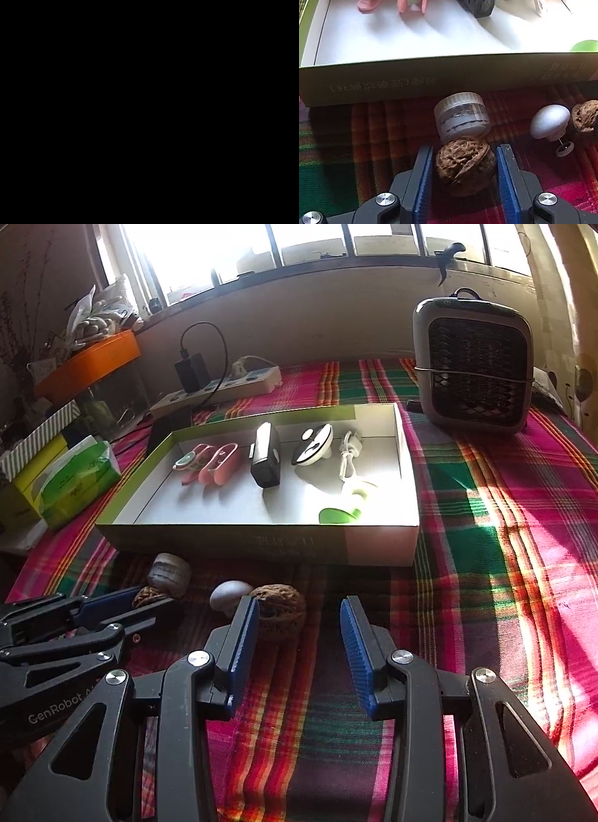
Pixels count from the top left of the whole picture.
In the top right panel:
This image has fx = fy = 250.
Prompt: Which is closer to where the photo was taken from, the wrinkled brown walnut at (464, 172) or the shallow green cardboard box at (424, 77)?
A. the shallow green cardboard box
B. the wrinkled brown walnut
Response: B

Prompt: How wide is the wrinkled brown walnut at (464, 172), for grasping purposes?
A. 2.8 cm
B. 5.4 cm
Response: A

